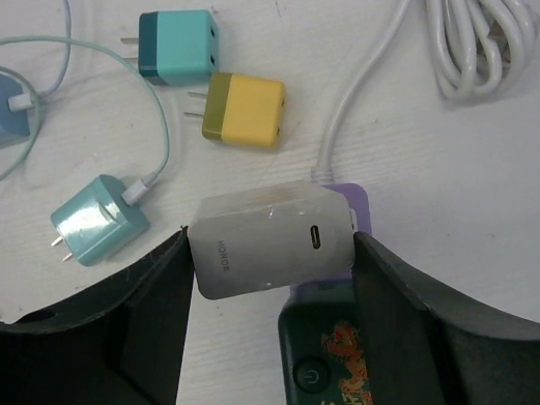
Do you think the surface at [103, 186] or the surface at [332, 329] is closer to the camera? surface at [332, 329]
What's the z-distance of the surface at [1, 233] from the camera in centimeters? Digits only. 28.8
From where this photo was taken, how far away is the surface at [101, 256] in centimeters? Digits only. 25.5
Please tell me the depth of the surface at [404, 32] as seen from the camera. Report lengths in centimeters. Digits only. 25.1
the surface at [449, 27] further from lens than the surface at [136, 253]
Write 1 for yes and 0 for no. 0
